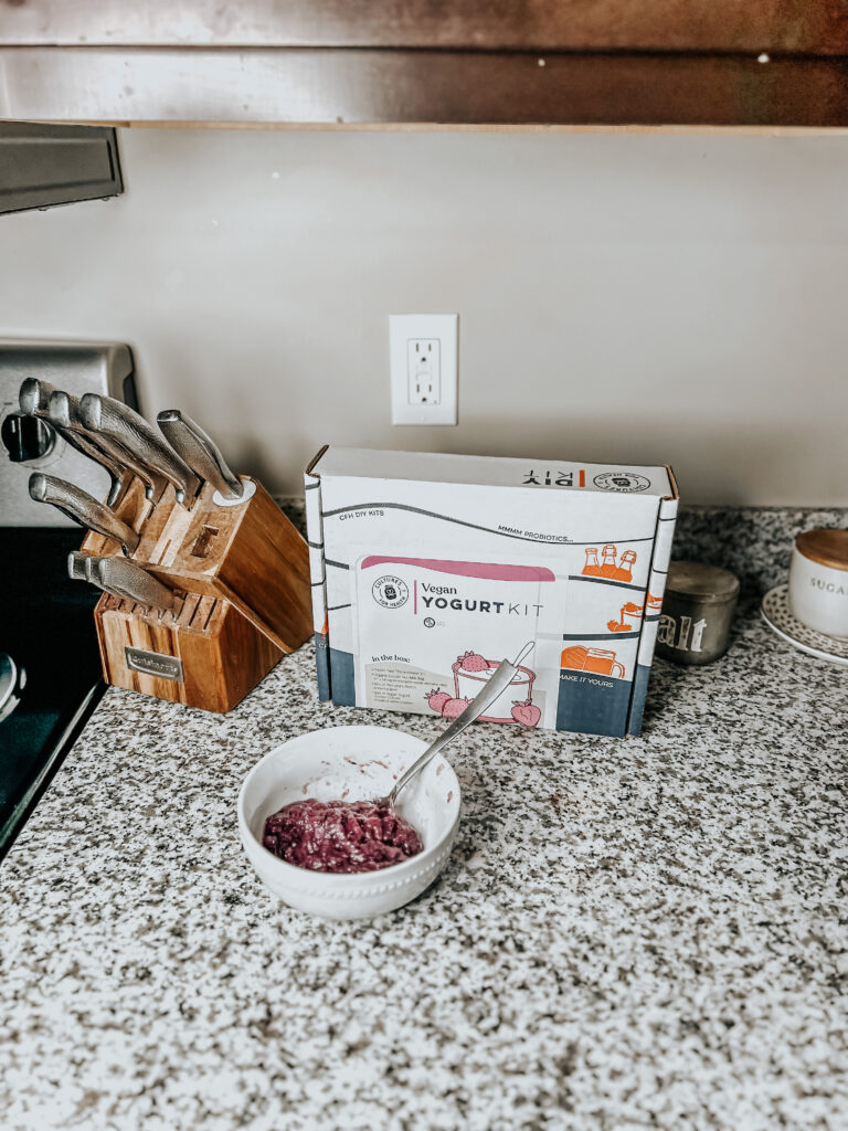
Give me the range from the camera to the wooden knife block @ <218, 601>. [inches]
37.2
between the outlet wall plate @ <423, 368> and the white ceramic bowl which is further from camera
outlet wall plate
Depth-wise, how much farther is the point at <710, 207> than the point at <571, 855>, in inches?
6.7
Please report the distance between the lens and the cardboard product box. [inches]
35.2
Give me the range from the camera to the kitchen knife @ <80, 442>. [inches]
35.4
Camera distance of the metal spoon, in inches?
34.3
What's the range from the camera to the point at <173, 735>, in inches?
37.2
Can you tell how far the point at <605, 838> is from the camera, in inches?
33.1
